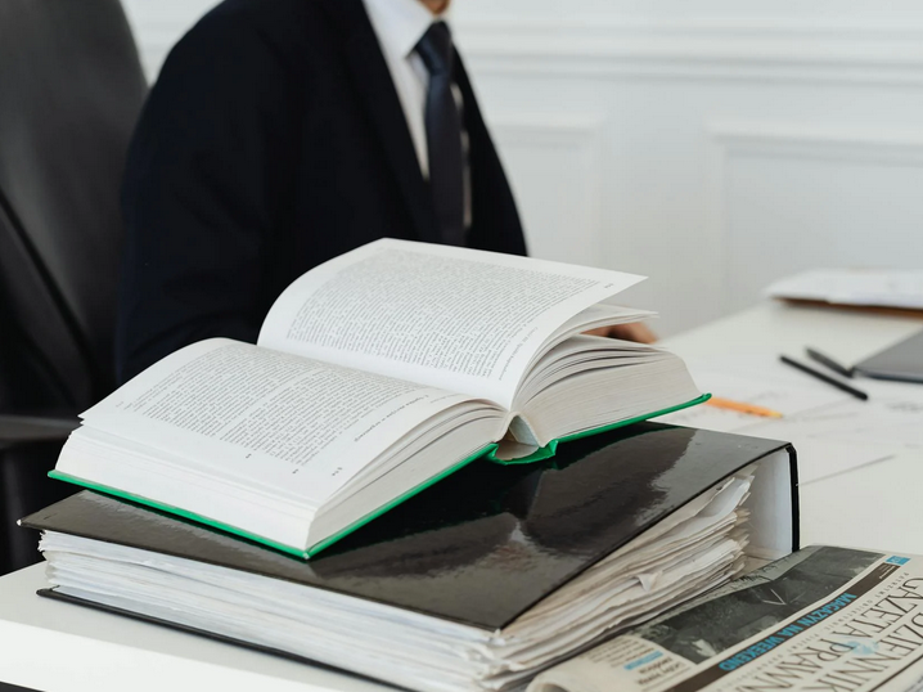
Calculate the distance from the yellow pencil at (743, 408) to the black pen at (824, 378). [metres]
Around 0.18m.
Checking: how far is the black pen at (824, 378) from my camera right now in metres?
Around 2.20m.
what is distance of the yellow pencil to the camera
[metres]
Around 2.06m.
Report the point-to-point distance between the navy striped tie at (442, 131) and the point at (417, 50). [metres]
Around 0.13m.
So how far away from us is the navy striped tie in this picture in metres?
Around 2.55m.
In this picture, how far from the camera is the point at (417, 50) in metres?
Around 2.60m.
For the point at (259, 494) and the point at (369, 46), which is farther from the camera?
The point at (369, 46).
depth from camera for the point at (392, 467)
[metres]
Around 1.42m.
